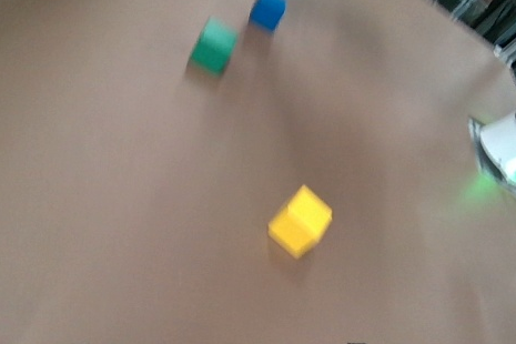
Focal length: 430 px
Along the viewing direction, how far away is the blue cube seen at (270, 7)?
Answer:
Roughly 0.783 meters.
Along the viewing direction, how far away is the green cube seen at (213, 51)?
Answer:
Roughly 0.633 meters.
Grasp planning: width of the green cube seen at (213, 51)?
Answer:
Roughly 0.053 meters.
